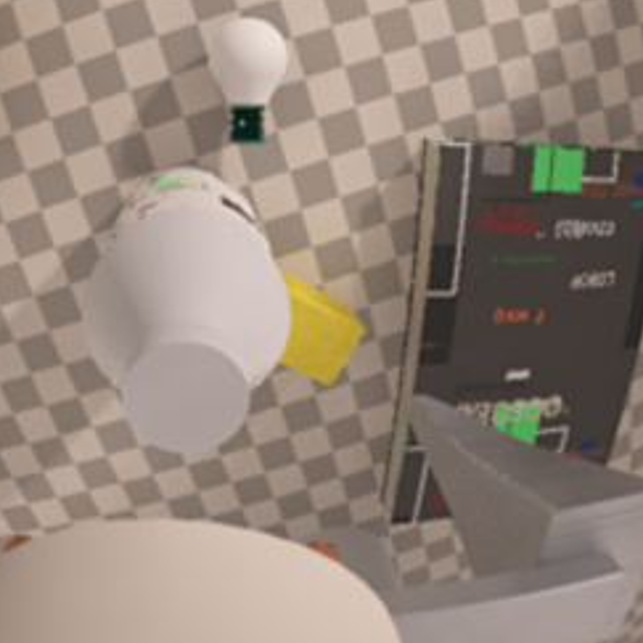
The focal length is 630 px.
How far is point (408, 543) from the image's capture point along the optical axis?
396mm

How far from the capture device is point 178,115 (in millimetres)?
272

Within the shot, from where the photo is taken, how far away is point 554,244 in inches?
12.22

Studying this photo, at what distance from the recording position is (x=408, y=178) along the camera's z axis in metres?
0.305

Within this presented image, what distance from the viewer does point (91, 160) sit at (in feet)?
0.889

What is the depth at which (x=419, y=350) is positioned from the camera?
1.037 feet

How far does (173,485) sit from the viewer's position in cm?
34.5

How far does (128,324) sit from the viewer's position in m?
0.161
